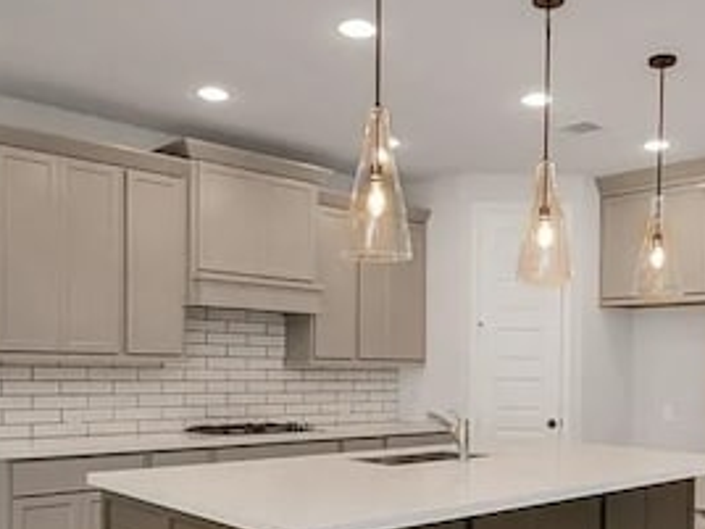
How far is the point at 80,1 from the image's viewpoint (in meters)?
3.56

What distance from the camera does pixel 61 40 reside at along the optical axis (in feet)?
13.1

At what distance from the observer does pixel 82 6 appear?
3.61 metres

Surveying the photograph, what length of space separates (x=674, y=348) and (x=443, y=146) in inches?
85.6

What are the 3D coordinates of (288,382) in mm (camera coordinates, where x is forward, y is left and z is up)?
(5836, 412, -788)

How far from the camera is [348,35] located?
3748 millimetres

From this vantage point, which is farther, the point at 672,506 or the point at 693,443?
the point at 693,443

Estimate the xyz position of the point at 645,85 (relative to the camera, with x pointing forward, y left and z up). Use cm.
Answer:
(419, -139, 83)

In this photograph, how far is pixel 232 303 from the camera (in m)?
5.17

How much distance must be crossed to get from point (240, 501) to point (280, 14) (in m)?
1.94

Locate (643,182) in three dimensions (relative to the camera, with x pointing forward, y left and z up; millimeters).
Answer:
(5795, -1922, 530)

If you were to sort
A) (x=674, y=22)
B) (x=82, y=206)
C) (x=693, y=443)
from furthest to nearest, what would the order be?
1. (x=693, y=443)
2. (x=82, y=206)
3. (x=674, y=22)

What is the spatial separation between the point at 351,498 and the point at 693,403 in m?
3.99

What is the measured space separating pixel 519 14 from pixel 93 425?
10.2 feet

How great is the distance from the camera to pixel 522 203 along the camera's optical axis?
608 centimetres

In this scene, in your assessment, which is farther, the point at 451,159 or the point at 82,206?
the point at 451,159

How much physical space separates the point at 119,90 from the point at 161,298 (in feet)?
3.50

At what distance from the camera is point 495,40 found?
372cm

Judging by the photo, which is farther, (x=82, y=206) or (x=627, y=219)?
(x=627, y=219)

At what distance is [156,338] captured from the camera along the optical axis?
4.86 metres

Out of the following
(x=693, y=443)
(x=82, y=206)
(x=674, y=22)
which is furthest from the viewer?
(x=693, y=443)

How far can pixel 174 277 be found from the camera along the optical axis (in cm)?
495

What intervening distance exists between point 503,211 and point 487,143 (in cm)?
83
